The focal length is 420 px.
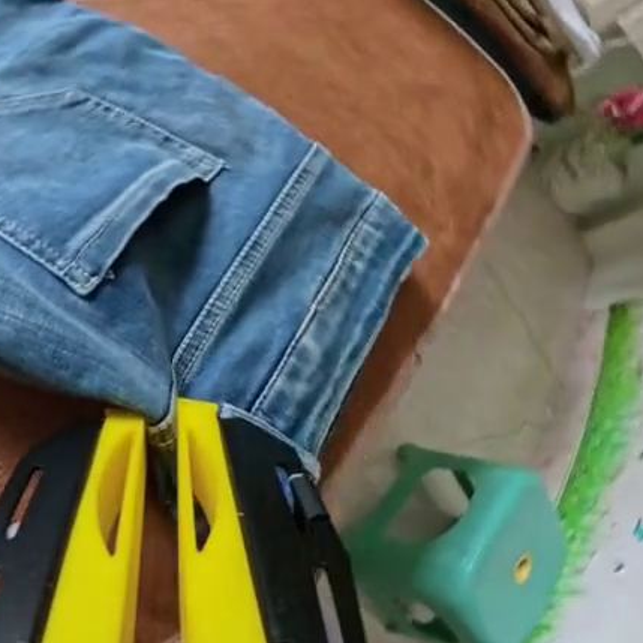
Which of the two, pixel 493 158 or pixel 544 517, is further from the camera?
pixel 544 517

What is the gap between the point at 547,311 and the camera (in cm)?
146.8

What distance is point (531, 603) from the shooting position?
25.53 inches

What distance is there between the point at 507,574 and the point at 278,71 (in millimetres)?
760

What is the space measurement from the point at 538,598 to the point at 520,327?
85.4cm

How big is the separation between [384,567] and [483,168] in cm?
62.2

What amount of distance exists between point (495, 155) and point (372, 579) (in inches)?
27.08

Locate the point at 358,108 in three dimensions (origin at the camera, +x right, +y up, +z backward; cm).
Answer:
(4.3, 19.2, -37.6)

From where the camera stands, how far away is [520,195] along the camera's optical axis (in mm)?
1560

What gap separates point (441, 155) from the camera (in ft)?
1.399

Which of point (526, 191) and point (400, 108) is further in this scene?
point (526, 191)

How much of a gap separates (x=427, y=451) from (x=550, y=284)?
0.983 meters

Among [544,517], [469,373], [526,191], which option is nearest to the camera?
[544,517]

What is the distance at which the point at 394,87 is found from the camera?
0.424 m

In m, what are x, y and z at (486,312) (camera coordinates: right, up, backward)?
(0.487, 0.041, -1.254)

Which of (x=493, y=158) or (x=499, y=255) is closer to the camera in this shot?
(x=493, y=158)

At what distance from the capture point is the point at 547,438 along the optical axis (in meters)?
1.289

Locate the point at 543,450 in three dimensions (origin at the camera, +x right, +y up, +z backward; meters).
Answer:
(0.730, -0.358, -1.265)

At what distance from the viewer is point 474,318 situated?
1.213 metres

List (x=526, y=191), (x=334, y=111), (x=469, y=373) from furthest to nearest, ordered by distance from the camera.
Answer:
(x=526, y=191)
(x=469, y=373)
(x=334, y=111)

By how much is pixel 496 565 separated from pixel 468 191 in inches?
21.76

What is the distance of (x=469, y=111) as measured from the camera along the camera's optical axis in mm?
502

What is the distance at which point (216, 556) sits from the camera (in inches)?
2.66
